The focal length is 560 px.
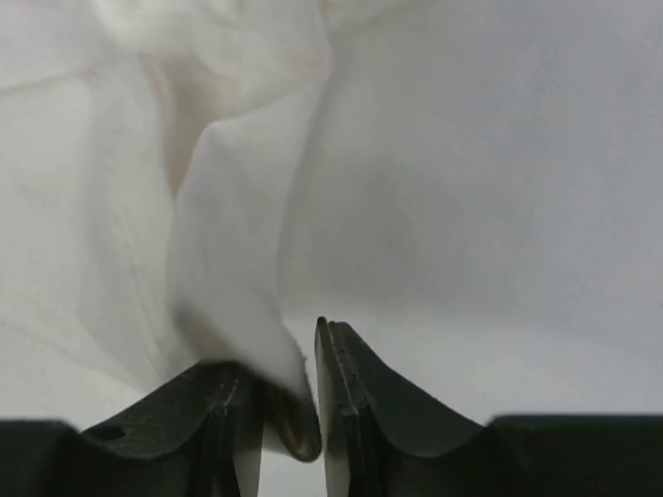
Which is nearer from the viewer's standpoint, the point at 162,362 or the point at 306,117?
the point at 306,117

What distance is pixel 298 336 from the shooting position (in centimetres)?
18.7

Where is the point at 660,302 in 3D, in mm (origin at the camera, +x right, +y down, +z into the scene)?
(106, 18, 184)

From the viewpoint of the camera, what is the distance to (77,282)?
0.179 m

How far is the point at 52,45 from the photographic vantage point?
144 millimetres

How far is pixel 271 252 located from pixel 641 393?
140 millimetres

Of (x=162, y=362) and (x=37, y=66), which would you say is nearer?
(x=37, y=66)

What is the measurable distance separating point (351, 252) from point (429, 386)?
60 mm

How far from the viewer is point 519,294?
7.16 inches

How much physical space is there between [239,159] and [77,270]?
67 mm

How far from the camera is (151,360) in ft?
0.631

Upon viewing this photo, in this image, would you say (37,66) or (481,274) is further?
(481,274)

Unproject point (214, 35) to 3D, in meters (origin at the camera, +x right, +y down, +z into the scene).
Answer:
(-0.031, -0.057, 0.146)

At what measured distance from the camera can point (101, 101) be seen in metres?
0.154

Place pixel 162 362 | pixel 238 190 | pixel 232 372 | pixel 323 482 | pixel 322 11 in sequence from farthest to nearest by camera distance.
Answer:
pixel 323 482 > pixel 162 362 > pixel 238 190 > pixel 322 11 > pixel 232 372

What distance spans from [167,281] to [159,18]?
80 mm

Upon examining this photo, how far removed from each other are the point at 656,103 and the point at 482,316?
7.9cm

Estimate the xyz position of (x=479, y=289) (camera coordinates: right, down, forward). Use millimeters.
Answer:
(47, 13, 181)

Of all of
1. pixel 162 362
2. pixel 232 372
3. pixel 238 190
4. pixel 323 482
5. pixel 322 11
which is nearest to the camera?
pixel 232 372

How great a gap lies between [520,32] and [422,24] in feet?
0.085

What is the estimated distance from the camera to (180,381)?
0.310 ft

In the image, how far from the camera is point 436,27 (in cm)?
14.7

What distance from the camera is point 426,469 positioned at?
0.044 metres
